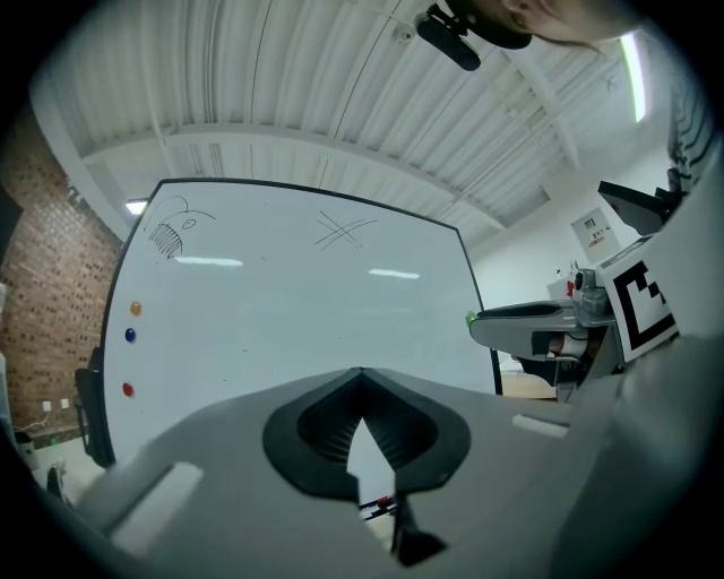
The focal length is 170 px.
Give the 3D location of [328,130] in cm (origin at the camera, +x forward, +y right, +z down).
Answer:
(110.7, -28.6, -131.9)

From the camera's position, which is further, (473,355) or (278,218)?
(473,355)

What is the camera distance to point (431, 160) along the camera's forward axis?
4.766 feet

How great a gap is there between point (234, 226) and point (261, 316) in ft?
0.748

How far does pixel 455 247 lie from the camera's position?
25.74 inches

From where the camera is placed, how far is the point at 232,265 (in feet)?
1.025

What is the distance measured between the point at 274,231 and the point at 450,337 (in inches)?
22.72

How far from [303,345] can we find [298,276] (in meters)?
0.150

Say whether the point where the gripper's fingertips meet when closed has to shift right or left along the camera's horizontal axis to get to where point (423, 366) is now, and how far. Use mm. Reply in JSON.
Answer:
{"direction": "right", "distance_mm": 152}

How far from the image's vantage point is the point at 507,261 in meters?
2.374

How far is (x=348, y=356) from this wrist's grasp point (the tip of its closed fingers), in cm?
26.2

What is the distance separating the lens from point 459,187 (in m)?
1.760

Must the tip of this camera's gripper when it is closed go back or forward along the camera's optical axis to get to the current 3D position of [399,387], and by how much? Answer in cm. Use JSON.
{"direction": "back", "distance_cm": 3.0}

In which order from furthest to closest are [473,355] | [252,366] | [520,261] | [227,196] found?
[520,261] > [473,355] > [227,196] > [252,366]

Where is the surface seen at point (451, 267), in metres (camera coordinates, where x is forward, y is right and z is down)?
(0.597, 0.334, -0.079)

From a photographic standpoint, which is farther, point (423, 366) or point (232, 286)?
point (423, 366)

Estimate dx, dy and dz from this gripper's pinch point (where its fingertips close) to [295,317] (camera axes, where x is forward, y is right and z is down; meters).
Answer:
(0.226, -0.147, 0.006)

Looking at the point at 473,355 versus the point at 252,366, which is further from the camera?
the point at 473,355

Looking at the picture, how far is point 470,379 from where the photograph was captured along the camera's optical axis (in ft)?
1.514

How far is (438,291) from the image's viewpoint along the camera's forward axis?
0.525 m

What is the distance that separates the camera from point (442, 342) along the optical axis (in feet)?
1.529

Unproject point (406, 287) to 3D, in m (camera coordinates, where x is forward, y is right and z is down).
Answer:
(0.477, 0.125, -0.002)

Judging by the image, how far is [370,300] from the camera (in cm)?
41.9

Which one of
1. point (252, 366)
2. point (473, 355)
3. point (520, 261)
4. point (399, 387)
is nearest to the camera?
point (399, 387)

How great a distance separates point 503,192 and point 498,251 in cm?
111.2

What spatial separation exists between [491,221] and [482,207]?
1.015 ft

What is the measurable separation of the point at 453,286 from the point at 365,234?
13.92 inches
